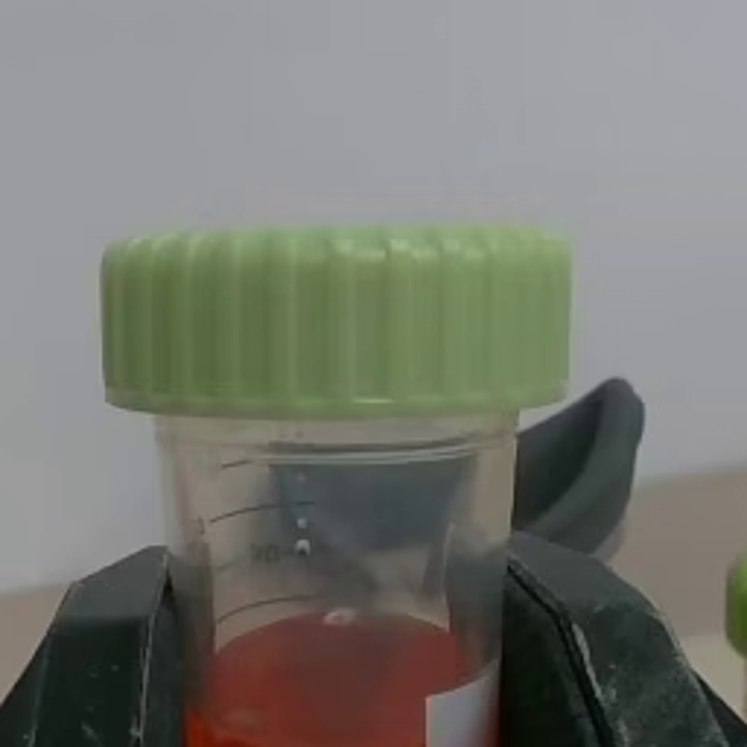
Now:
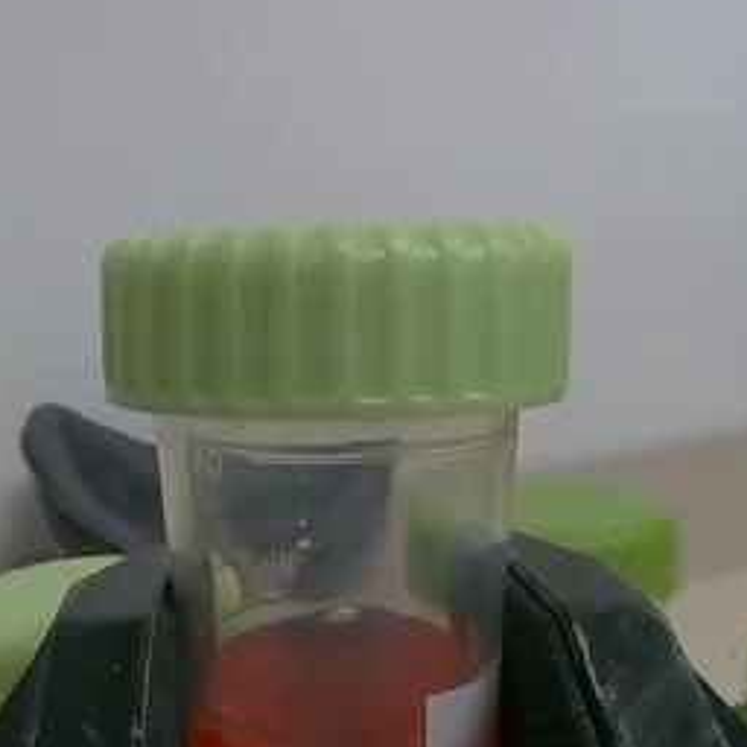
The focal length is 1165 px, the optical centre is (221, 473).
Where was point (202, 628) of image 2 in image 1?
on the gripper
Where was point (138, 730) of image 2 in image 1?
on the gripper
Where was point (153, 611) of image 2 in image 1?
on the gripper
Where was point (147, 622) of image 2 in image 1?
on the gripper
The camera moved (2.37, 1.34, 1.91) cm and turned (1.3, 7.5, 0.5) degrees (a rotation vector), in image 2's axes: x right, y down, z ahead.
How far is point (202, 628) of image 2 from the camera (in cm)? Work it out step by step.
Match in image 1: it moves with the camera, so can't triangulate
Depth by eye ≈ 8.3 cm
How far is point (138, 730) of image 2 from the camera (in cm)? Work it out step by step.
Match in image 1: it moves with the camera, so can't triangulate
Depth by eye ≈ 7.0 cm
